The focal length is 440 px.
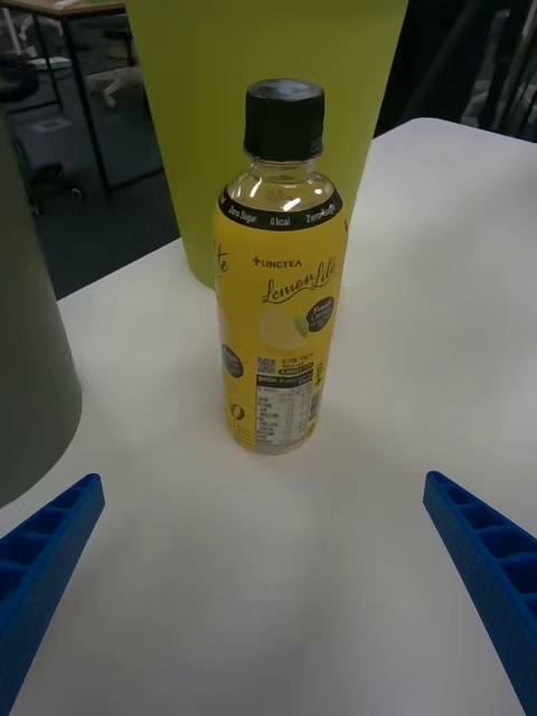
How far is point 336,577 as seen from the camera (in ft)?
0.774

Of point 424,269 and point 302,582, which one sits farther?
point 424,269

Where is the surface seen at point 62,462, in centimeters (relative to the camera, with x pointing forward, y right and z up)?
(28.1, -13.2, -6.6)

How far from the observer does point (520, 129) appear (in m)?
2.569

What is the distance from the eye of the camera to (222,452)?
289 mm

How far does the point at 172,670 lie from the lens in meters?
0.205

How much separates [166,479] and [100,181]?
88.32 inches

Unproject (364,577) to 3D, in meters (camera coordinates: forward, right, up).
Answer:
(0.236, 0.052, -0.118)

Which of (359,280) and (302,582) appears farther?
(359,280)

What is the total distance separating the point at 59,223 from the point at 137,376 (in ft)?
6.038

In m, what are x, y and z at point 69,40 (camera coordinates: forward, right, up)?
(1.562, -0.710, 1.149)

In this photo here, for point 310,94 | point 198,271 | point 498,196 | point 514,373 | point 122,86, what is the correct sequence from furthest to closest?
point 122,86 > point 498,196 > point 198,271 > point 514,373 > point 310,94

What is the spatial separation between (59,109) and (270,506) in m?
3.436

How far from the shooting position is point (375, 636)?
0.217 metres

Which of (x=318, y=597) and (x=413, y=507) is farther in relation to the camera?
(x=413, y=507)

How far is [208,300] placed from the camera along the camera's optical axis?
40.3 cm

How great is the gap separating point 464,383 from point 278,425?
0.165 meters

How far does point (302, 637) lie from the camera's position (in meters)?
0.216

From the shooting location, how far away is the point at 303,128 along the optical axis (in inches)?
6.32

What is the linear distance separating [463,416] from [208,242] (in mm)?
245

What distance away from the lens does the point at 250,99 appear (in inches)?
6.28

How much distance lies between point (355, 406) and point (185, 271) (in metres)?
0.221

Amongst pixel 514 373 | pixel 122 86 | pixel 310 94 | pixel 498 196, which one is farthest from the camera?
pixel 122 86
